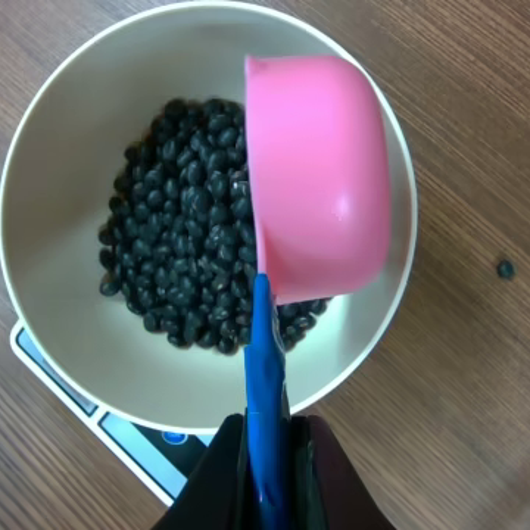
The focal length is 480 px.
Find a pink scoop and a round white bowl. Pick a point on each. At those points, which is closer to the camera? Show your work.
Pink scoop: at (317, 145), depth ≈ 12.7 cm
Round white bowl: at (167, 56), depth ≈ 21.1 cm
Comparison: 12.7 < 21.1
Closer: pink scoop
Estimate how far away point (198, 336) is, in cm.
23.4
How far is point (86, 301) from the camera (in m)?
0.225
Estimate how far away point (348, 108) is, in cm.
12.9
